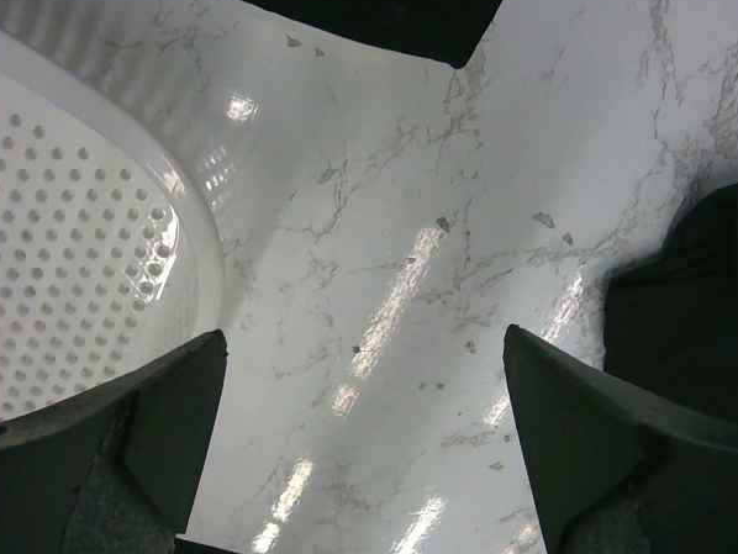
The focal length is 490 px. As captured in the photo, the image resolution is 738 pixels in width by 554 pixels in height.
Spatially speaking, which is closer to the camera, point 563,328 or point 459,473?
point 563,328

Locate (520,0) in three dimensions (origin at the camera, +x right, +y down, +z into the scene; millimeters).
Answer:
(77, -141, 245)

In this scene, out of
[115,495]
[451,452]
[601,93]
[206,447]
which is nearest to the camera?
[115,495]

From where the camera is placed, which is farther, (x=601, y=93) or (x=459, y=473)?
(x=459, y=473)

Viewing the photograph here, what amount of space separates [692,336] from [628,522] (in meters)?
0.265

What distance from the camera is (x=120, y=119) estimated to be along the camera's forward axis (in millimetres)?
161

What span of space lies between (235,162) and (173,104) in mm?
40

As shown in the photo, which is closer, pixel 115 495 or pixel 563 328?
pixel 115 495

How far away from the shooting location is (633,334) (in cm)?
30.4

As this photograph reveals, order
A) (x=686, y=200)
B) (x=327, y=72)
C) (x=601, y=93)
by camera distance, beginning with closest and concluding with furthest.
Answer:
(x=327, y=72)
(x=601, y=93)
(x=686, y=200)

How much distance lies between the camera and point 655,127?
0.277 meters

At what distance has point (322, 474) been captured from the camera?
334mm

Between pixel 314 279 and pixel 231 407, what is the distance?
0.101m

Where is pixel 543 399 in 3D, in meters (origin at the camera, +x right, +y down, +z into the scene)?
(0.042, 0.029, 0.115)

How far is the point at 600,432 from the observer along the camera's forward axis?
8.7 cm

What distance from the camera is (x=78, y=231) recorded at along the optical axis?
25.5 cm

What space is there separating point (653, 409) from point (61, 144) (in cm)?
26.8

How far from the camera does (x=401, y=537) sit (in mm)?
364

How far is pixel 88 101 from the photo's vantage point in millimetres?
158

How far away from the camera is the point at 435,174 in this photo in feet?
0.888

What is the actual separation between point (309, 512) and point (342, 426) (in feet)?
0.254

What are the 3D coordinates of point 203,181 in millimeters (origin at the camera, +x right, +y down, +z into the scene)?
(-88, -50, 256)

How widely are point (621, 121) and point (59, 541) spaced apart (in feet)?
1.001
